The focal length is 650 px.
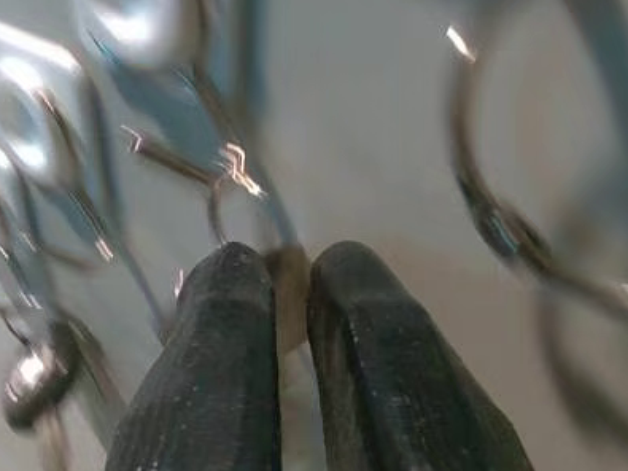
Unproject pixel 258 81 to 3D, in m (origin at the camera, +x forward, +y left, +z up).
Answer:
(0.102, 0.009, 0.024)

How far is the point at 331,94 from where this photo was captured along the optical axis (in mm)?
95

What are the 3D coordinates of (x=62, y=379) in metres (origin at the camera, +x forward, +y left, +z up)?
(0.181, 0.073, -0.042)

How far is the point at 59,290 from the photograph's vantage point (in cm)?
19.6

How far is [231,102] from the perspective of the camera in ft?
0.35

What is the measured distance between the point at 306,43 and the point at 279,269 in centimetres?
4.4

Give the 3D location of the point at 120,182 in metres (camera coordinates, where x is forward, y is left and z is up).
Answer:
(0.141, 0.043, 0.012)

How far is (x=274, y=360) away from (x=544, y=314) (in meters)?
0.04

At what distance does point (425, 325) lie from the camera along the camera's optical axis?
0.08m

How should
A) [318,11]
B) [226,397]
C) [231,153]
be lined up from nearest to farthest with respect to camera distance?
1. [226,397]
2. [318,11]
3. [231,153]

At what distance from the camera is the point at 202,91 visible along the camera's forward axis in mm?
110

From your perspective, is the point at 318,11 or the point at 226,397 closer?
the point at 226,397

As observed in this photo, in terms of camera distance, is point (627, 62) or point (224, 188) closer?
point (627, 62)

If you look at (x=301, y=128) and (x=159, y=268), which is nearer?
(x=301, y=128)

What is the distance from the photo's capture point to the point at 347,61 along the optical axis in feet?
0.30

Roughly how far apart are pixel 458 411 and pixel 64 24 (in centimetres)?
10.9

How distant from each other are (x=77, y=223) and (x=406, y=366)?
120 mm

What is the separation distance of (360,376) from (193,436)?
19 millimetres

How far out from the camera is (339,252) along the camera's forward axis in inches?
3.88

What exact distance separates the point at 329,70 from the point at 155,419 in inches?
2.17

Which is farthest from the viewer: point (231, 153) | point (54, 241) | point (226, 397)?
point (54, 241)

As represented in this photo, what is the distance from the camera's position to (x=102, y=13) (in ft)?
0.37

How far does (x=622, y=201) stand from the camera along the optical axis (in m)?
0.08
